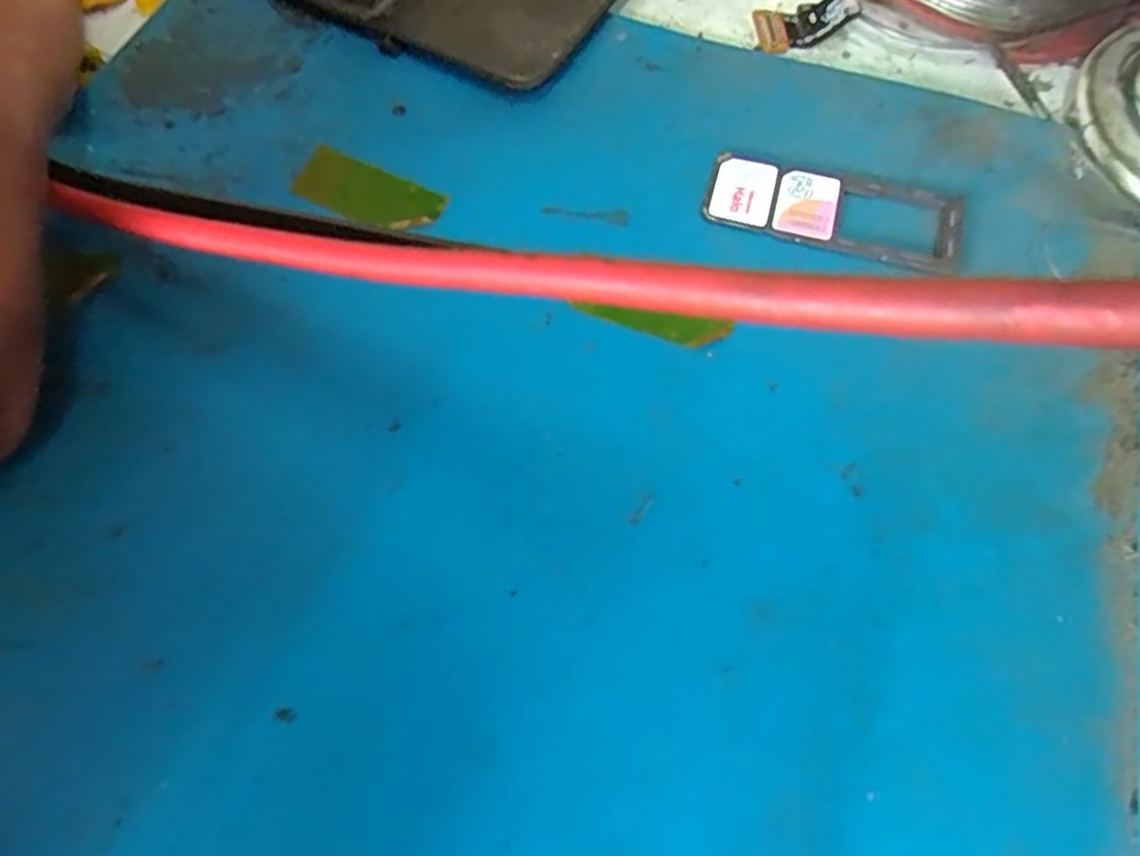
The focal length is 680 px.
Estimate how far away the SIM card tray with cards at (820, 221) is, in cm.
10.2
